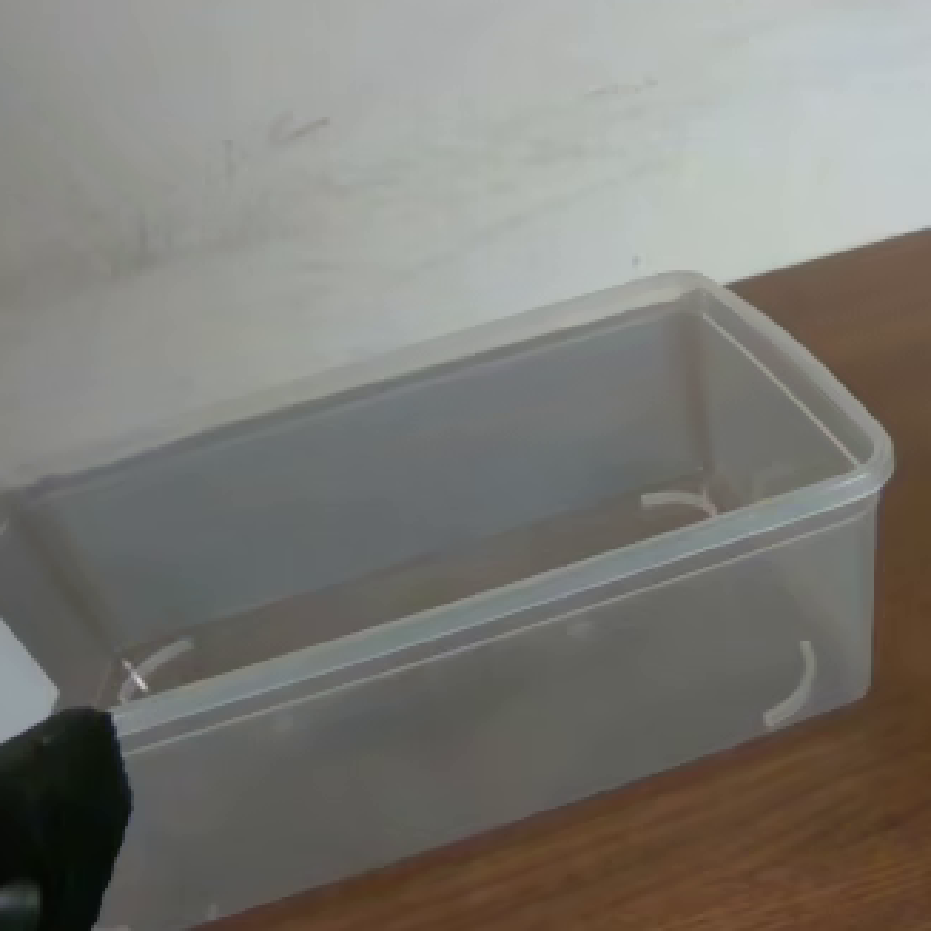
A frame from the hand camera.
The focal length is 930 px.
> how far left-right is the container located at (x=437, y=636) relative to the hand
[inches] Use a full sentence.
The side-to-side move that centers the gripper on the container located at (x=437, y=636) is 1.4 in to the left.
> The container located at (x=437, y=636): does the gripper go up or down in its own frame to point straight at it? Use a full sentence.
In the gripper frame, the vertical direction toward the container located at (x=437, y=636) is down.
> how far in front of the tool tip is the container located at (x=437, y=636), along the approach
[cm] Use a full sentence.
Along the tool axis, the container located at (x=437, y=636) sits beyond the tool tip by 12.2 cm.
